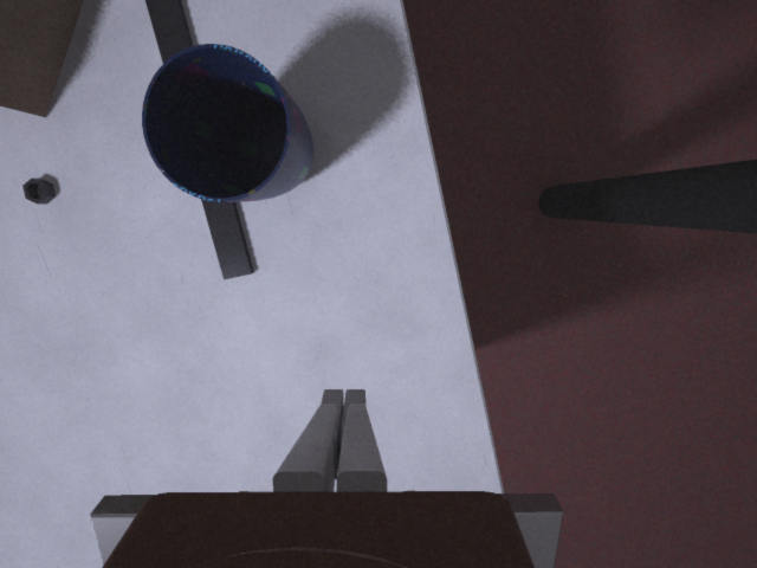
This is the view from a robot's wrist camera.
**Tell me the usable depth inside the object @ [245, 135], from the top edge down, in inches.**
4

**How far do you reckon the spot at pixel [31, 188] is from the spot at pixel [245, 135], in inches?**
6

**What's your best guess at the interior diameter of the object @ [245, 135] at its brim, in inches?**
3

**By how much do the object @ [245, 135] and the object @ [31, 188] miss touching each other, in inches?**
5

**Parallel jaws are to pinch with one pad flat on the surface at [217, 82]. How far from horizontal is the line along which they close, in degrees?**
2

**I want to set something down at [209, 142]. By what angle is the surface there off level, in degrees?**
84

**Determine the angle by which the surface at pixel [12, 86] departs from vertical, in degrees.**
0

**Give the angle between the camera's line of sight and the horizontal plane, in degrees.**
79

